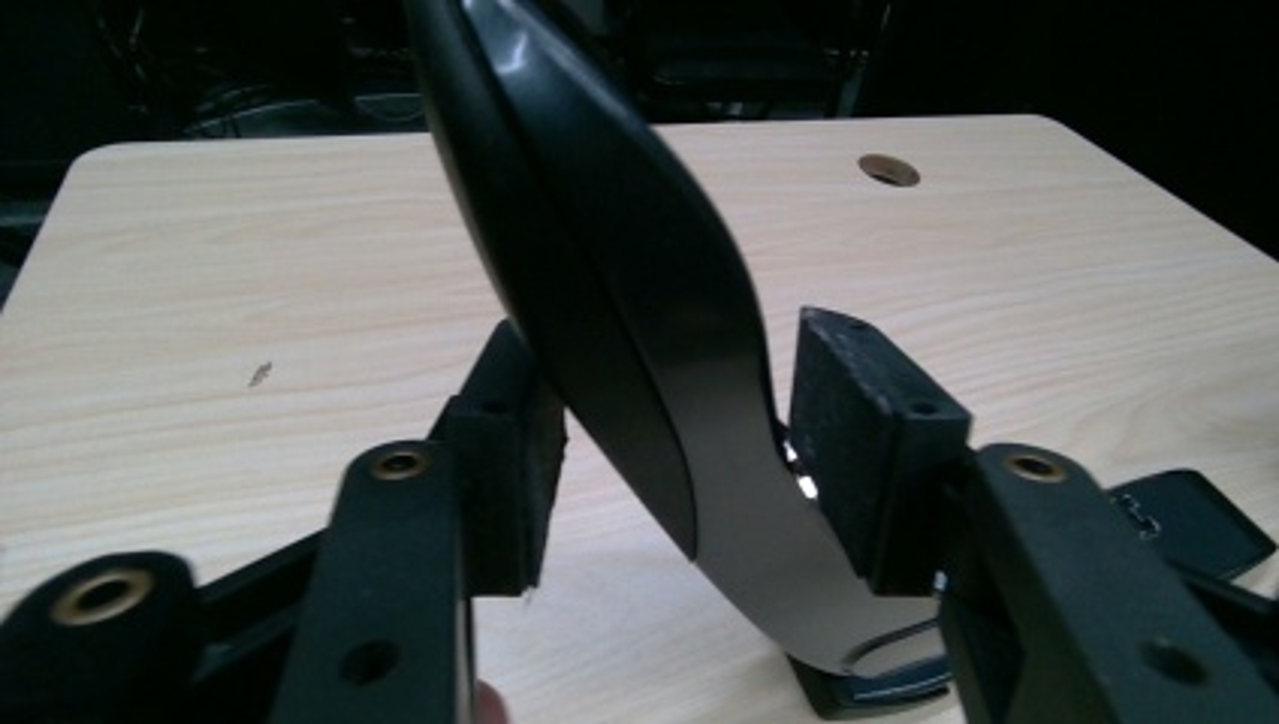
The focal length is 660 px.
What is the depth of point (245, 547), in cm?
23.8
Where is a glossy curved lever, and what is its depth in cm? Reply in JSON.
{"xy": [601, 236], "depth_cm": 6.7}
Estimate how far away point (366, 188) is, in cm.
40.7
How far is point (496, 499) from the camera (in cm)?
7.9
